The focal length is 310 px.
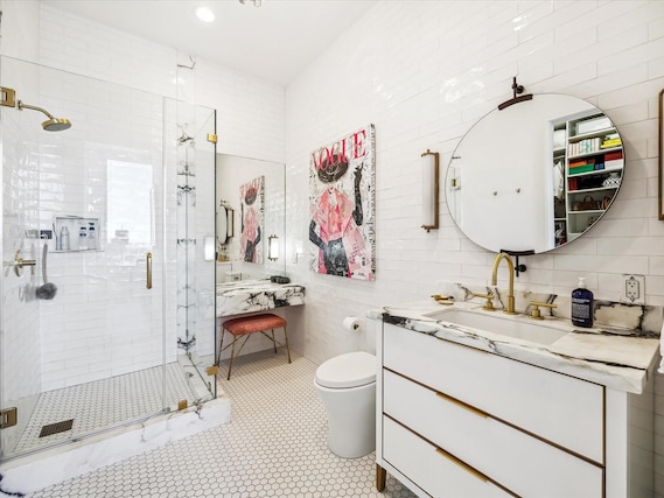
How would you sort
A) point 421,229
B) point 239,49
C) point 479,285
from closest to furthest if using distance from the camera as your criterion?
point 479,285, point 421,229, point 239,49

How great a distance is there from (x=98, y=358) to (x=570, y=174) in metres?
3.43

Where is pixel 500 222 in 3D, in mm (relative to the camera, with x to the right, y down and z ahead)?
(884, -142, 1657)

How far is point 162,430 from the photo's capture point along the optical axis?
194 cm

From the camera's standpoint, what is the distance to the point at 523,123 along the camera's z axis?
5.15 ft

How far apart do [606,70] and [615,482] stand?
1516 mm

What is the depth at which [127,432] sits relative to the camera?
1835mm

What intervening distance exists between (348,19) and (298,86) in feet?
3.12

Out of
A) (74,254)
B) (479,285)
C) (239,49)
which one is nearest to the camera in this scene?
(479,285)

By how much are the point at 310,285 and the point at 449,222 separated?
167 cm

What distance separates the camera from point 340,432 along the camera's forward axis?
180 centimetres

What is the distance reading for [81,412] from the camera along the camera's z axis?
2.05 meters

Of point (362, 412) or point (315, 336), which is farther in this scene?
point (315, 336)

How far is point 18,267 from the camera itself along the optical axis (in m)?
1.87

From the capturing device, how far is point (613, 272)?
132cm

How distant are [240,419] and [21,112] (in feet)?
8.02

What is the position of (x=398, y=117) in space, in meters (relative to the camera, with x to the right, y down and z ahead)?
(0.47, -0.94, 2.23)

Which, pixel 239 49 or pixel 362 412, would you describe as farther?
pixel 239 49

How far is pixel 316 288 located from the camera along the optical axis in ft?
10.2

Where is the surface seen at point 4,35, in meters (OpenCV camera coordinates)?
(-1.85, -1.21, 1.75)

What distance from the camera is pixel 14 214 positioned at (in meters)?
1.88

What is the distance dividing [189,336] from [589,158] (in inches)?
118
